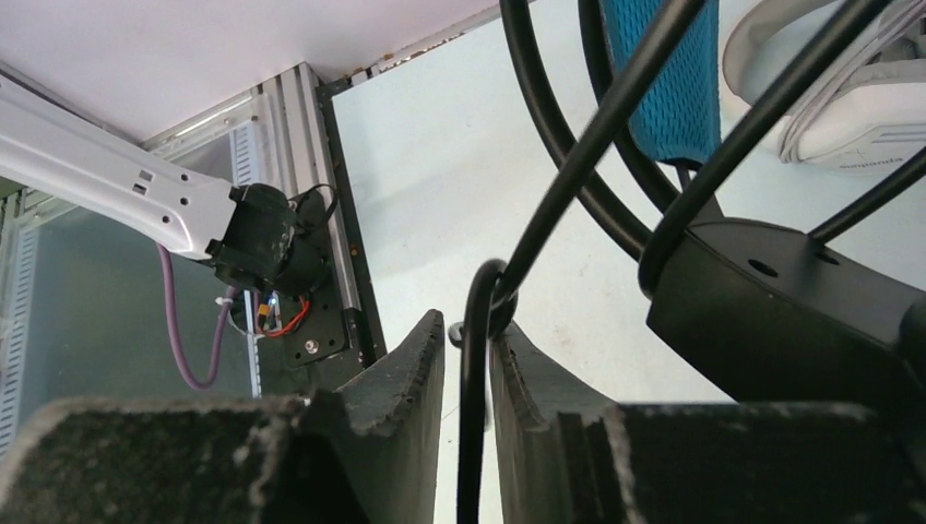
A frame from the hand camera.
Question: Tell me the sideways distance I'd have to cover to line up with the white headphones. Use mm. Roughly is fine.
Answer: 282 mm right.

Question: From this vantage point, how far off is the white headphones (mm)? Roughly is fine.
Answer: About 341 mm.

